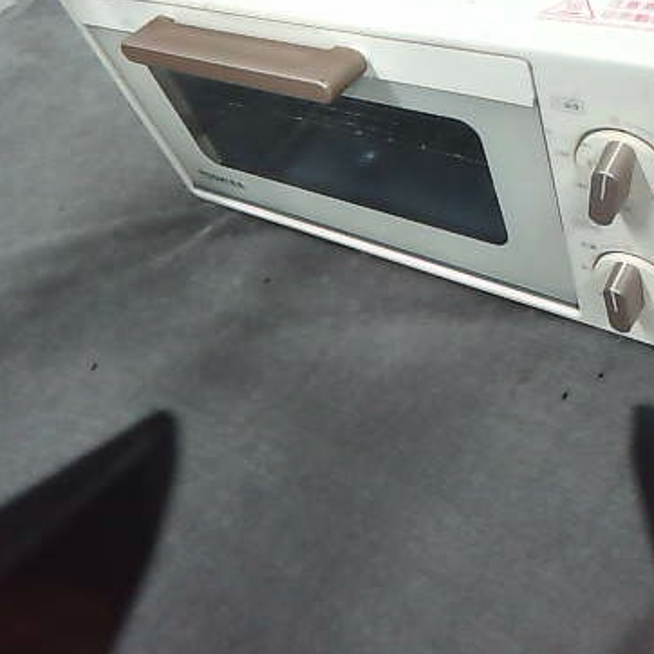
To land the fingertips on the handle seen at (273, 67), translate the gripper 57mm left, 12mm up and 257mm forward.
The photo places the red-and-white warning label seen at (598, 9) at a depth of 301mm.
To face the red-and-white warning label seen at (598, 9) head-on, the hand should translate 72mm right and 42mm up.
